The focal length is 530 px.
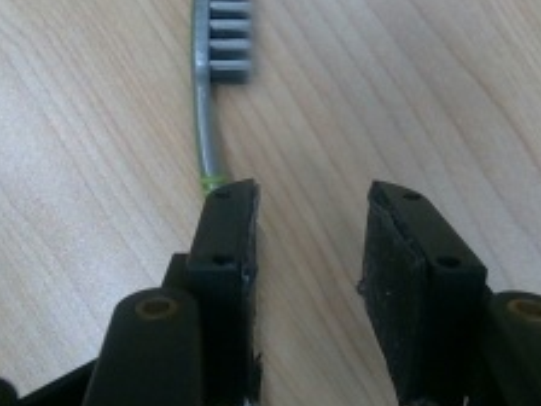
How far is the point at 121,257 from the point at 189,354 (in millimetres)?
99

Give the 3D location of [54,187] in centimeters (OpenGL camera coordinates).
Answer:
(-6.4, 0.5, -15.4)

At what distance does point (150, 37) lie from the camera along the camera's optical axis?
0.510ft

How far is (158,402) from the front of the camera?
0.182ft

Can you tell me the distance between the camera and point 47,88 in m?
0.15

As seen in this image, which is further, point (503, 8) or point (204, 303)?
point (503, 8)

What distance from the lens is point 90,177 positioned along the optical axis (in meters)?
0.15

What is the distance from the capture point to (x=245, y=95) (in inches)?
6.18

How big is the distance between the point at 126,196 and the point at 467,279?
0.11 m

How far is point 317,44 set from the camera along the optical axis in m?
0.16

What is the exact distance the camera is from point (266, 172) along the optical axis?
0.516ft

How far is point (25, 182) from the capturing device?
154 mm

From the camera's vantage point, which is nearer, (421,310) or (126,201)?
(421,310)

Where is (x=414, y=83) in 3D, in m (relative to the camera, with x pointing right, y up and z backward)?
(0.043, 0.036, -0.160)

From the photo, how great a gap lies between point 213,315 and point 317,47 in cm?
10.6

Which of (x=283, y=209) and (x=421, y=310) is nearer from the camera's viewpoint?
(x=421, y=310)

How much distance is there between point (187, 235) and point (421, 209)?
0.270 ft

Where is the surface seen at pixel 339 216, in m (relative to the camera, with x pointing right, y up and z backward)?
(0.021, -0.004, -0.158)

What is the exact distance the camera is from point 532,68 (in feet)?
0.53

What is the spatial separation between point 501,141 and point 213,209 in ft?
0.35

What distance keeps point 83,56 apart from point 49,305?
0.07m
